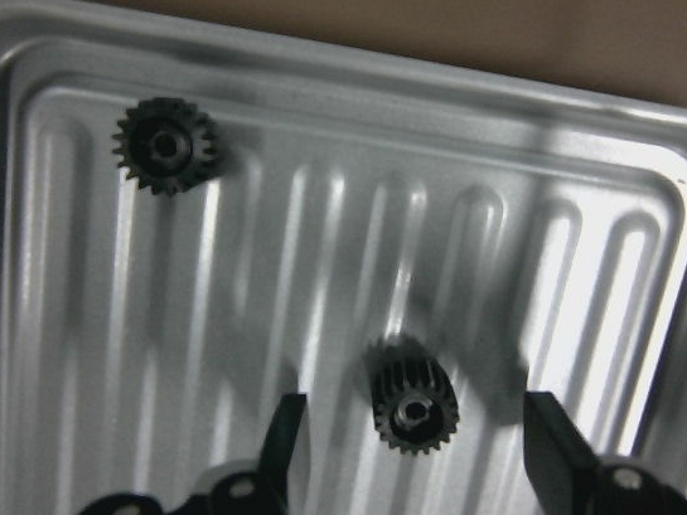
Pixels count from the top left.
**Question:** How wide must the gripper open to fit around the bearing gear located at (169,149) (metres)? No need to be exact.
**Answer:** 0.02 metres

